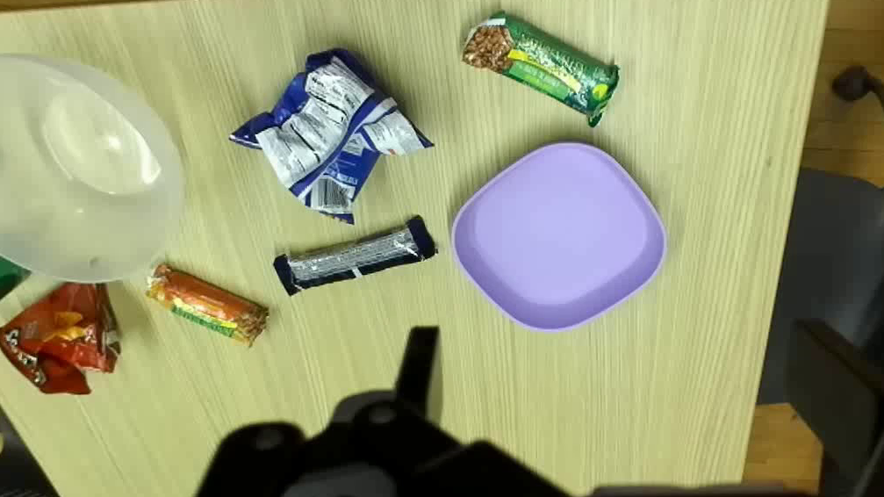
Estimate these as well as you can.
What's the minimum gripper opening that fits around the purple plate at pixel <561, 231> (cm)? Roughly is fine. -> approximately 18 cm
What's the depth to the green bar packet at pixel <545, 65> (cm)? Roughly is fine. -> approximately 53 cm
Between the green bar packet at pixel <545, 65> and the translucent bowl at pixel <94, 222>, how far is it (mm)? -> approximately 451 mm
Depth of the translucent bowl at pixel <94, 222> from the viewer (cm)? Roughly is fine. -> approximately 61 cm
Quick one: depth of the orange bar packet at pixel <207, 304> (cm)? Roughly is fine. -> approximately 67 cm
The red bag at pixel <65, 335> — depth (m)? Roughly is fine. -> approximately 0.65 m
